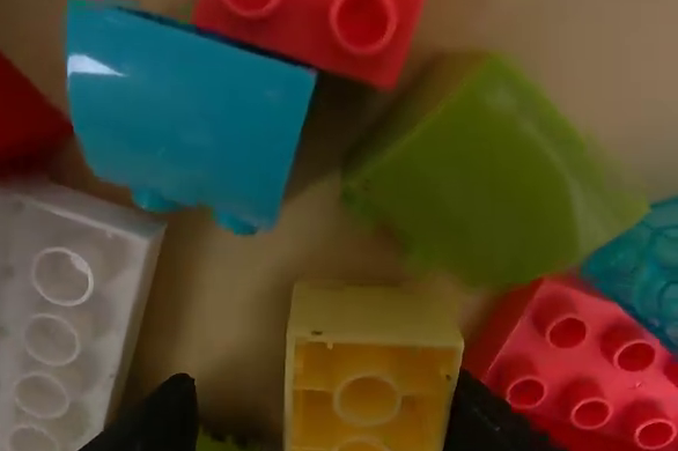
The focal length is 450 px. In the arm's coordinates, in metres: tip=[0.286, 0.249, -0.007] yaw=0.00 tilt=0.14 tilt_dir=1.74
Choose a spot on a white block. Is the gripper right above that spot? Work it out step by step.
White block: pixel (59, 308)
Going straight down, the gripper lands at: (320, 396)
Error right in the image ≈ -0.055 m
Error up in the image ≈ 0.018 m
Image right, in the arm's axes = (cos(yaw), sin(yaw)) = (cos(0.00), sin(0.00)) = (1.000, 0.000)
Image up, in the arm's axes = (-sin(yaw), cos(yaw)) = (0.000, 1.000)
Move = error right * image right + error up * image up = -0.055 * (1.000, 0.000) + 0.018 * (0.000, 1.000) = (-0.055, 0.018) m
New position = tip + move = (0.286, 0.249) + (-0.055, 0.018) = (0.231, 0.267) m
Length of the move = sqrt((-0.055)^2 + 0.018^2) = 0.058 m
Lined up (within 0.02 m)? 0.058 >= 0.02, so no
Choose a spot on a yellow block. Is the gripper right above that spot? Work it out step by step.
Yellow block: pixel (367, 333)
Going straight down, the gripper lands at: (320, 396)
Error right in the image ≈ 0.009 m
Error up in the image ≈ 0.018 m
Image right, in the arm's axes = (cos(yaw), sin(yaw)) = (cos(0.00), sin(0.00)) = (1.000, 0.000)
Image up, in the arm's axes = (-sin(yaw), cos(yaw)) = (0.000, 1.000)
Move = error right * image right + error up * image up = 0.009 * (1.000, 0.000) + 0.018 * (0.000, 1.000) = (0.009, 0.018) m
New position = tip + move = (0.286, 0.249) + (0.009, 0.018) = (0.295, 0.267) m
Length of the move = sqrt(0.009^2 + 0.018^2) = 0.02012 m
Lined up (within 0.02 m)? 0.02012 >= 0.02, so no
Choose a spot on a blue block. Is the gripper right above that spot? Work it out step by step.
Blue block: pixel (186, 112)
Going straight down, the gripper lands at: (320, 396)
Error right in the image ≈ -0.017 m
Error up in the image ≈ 0.058 m
Image right, in the arm's axes = (cos(yaw), sin(yaw)) = (cos(0.00), sin(0.00)) = (1.000, 0.000)
Image up, in the arm's axes = (-sin(yaw), cos(yaw)) = (0.000, 1.000)
Move = error right * image right + error up * image up = -0.017 * (1.000, 0.000) + 0.058 * (0.000, 1.000) = (-0.017, 0.058) m
New position = tip + move = (0.286, 0.249) + (-0.017, 0.058) = (0.269, 0.307) m
Length of the move = sqrt((-0.017)^2 + 0.058^2) = 0.060 m
Lined up (within 0.02 m)? 0.060 >= 0.02, so no
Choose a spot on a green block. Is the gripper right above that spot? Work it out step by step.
Green block: pixel (493, 182)
Going straight down, the gripper lands at: (320, 396)
Error right in the image ≈ 0.026 m
Error up in the image ≈ 0.048 m
Image right, in the arm's axes = (cos(yaw), sin(yaw)) = (cos(0.00), sin(0.00)) = (1.000, 0.000)
Image up, in the arm's axes = (-sin(yaw), cos(yaw)) = (0.000, 1.000)
Move = error right * image right + error up * image up = 0.026 * (1.000, 0.000) + 0.048 * (0.000, 1.000) = (0.026, 0.048) m
New position = tip + move = (0.286, 0.249) + (0.026, 0.048) = (0.312, 0.297) m
Length of the move = sqrt(0.026^2 + 0.048^2) = 0.055 m
Lined up (within 0.02 m)? 0.055 >= 0.02, so no
